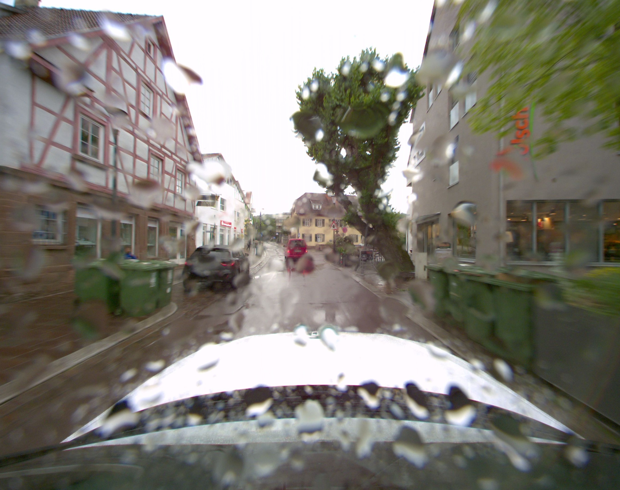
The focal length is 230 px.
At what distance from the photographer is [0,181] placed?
17.5 feet

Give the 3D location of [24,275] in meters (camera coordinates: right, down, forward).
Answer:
(-7.01, 0.75, 5.60)

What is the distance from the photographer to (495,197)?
8.77 m

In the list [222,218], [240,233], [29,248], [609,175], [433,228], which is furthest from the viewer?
[240,233]

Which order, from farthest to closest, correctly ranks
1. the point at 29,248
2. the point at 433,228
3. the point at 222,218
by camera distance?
the point at 222,218 → the point at 433,228 → the point at 29,248

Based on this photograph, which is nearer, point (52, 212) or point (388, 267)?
point (52, 212)

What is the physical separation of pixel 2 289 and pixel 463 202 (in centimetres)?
1534

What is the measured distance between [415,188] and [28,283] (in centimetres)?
1984

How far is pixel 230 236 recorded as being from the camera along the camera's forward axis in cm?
3105

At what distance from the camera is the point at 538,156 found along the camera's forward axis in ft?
8.93

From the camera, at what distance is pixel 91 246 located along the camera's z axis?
7848mm

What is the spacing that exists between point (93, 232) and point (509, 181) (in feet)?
48.9

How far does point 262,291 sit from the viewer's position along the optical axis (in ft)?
24.8

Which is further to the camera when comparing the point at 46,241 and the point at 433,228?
the point at 433,228

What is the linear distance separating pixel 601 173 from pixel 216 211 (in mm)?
28967

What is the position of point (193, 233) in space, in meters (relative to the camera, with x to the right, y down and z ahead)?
(-7.14, -0.59, 13.71)

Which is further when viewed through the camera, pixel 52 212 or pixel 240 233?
pixel 240 233

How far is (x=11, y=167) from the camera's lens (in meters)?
5.41

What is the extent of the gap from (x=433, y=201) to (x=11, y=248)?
56.4 feet

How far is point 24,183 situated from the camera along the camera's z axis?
5641 millimetres

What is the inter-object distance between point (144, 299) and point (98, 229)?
4.95 metres

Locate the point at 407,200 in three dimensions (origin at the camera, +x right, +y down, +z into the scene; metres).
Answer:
(13.09, -6.01, 32.49)

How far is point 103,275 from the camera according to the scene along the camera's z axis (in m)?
4.75
